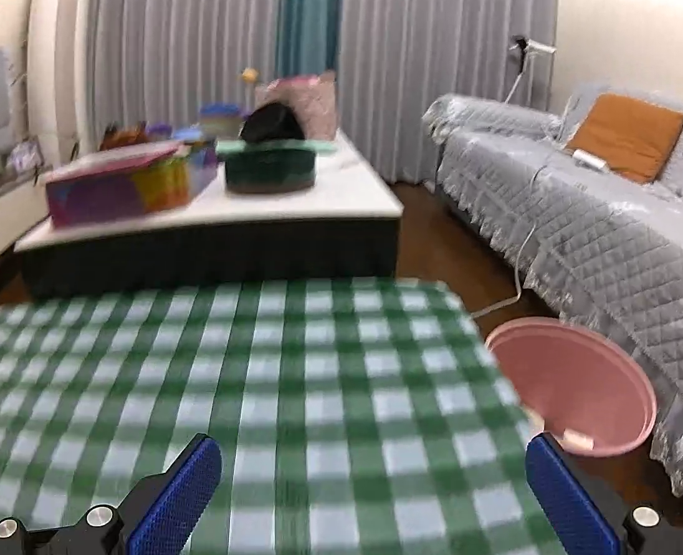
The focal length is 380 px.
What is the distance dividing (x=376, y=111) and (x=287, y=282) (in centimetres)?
195.1

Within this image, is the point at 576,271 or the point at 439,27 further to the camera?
the point at 439,27

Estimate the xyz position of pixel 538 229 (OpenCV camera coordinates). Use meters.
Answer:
(0.547, -0.148, 0.977)

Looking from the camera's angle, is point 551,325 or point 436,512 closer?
point 436,512

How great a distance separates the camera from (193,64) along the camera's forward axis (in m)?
1.89

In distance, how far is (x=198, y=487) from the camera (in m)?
0.09

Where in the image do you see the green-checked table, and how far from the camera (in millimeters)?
(275,395), 333 millimeters

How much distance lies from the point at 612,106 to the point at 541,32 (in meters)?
1.07

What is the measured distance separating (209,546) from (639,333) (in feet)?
2.61

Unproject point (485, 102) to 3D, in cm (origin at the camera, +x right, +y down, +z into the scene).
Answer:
(69.2, -89.9, 168.8)

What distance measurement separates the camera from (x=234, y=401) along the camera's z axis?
325mm

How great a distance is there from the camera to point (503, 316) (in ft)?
3.40

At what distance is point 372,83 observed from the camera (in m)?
2.07

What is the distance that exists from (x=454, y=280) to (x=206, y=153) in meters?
0.90

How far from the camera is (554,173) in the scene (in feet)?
3.06

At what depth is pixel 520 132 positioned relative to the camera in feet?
5.60

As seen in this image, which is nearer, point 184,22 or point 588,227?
point 588,227

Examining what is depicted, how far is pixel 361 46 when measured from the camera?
1.96m
